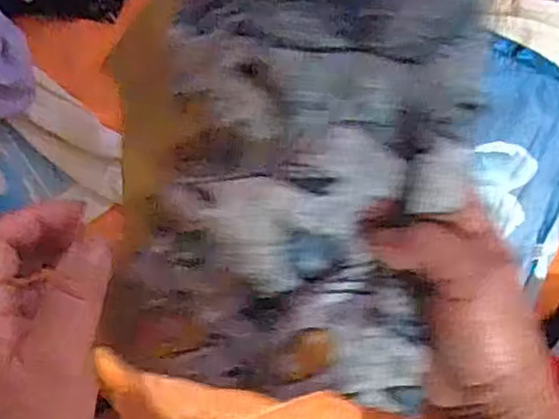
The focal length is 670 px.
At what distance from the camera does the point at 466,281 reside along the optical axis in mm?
279

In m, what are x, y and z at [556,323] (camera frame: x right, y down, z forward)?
(0.225, 0.092, 0.529)

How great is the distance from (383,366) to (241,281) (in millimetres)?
75

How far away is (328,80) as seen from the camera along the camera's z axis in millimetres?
291

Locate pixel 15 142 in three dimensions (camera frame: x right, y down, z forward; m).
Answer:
(-0.198, -0.050, 0.520)

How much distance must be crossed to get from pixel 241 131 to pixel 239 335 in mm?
94

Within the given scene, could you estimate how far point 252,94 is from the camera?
310 mm

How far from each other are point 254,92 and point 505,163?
0.273 m

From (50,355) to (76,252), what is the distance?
0.152 ft

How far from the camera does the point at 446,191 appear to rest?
0.301 metres

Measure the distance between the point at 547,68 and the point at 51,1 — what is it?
366 mm

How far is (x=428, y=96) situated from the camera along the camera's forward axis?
0.285 m

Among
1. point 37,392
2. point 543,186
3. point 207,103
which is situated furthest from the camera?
point 543,186

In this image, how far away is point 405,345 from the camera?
298 mm

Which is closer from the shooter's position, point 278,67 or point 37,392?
point 37,392

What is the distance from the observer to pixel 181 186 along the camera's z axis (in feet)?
0.981

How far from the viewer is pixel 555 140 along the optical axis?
1.686 ft

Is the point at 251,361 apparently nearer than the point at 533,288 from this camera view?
Yes

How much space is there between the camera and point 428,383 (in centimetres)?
30.3

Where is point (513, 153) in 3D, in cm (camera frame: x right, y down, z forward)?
(18.0, -4.2, 50.8)

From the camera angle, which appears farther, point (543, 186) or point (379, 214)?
point (543, 186)

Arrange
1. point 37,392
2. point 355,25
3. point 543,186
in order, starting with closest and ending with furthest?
1. point 37,392
2. point 355,25
3. point 543,186

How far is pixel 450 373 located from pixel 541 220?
0.269m
